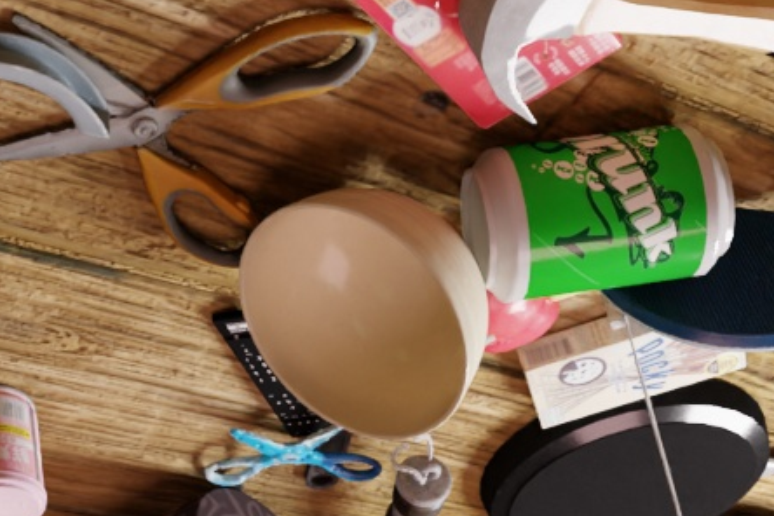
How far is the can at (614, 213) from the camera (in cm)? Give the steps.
Edge pixels: (461, 230), (733, 194)
True span ≈ 15.6 cm
Span in pixels = sqrt((733 - 461)^2 + (230 - 194)^2) = 274 px
Focal length ≈ 1600 px
Distance = focal length * true span / span in pixels = 1600 * 15.6 / 274 = 91.1 cm
